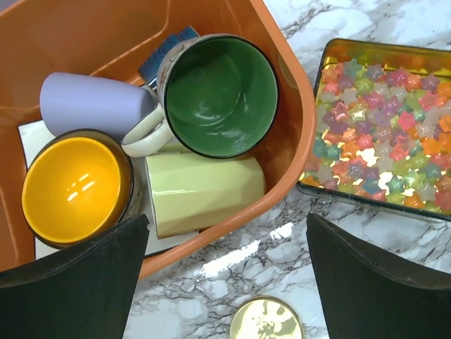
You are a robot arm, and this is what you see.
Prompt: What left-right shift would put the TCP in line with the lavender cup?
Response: left by 6.1 inches

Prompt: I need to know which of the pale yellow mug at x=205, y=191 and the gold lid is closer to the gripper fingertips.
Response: the pale yellow mug

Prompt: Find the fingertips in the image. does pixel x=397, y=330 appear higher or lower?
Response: lower

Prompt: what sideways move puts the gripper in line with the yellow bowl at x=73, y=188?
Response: left by 6.9 inches

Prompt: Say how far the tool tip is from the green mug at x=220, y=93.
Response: approximately 9.1 inches

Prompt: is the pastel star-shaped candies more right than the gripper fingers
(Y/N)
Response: Y

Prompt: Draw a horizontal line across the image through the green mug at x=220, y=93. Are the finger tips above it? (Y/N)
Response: N

